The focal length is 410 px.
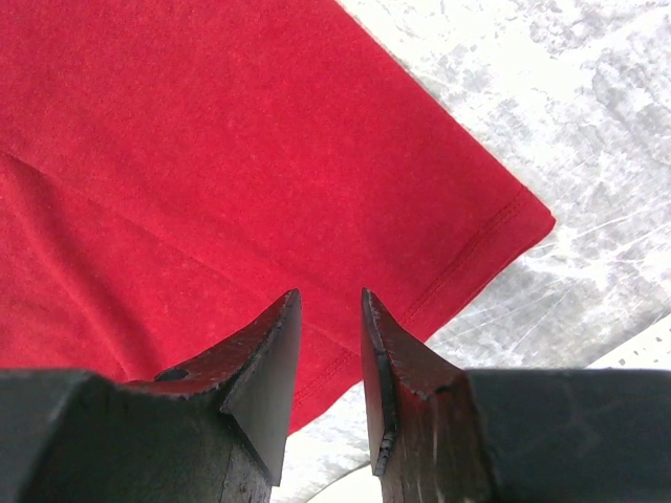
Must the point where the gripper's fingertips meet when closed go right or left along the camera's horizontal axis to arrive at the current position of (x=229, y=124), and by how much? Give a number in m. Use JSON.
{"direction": "left", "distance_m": 0.046}

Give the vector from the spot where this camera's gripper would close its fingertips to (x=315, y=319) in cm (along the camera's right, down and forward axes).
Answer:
(-1.1, 2.1, 8.7)

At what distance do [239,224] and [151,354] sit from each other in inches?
3.98

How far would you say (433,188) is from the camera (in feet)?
0.680

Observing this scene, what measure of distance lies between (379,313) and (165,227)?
0.439ft

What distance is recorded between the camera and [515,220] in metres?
0.216

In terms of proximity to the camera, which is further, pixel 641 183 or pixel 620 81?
pixel 641 183

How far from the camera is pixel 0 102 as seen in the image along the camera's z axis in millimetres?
170

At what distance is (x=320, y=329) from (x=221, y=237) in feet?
0.255

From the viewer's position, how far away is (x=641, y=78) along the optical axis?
0.193 metres

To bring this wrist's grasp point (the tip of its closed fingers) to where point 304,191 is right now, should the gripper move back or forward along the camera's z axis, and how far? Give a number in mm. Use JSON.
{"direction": "forward", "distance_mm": 54}

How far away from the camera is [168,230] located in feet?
0.671

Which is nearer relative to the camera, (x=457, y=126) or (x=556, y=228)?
(x=457, y=126)

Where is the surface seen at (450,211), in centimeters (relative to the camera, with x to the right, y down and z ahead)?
(5.5, -2.0, 21.4)

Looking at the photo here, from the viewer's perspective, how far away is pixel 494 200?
211 millimetres

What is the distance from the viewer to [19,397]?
0.107 ft

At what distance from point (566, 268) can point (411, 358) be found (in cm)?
19.3

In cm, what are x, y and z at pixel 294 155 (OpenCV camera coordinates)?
(-2.3, -4.4, 19.4)

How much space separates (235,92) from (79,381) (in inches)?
6.60

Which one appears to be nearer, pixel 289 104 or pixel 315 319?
pixel 289 104

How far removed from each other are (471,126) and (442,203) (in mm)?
40

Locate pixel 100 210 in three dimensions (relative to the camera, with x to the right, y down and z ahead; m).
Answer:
(-0.117, -0.019, 0.196)

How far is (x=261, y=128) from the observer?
0.614 feet

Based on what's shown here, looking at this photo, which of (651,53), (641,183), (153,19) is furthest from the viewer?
(641,183)

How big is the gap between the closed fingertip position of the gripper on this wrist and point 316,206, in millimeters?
71

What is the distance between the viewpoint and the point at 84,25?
6.40 inches

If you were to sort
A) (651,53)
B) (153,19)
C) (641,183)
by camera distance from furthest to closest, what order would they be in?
(641,183)
(651,53)
(153,19)
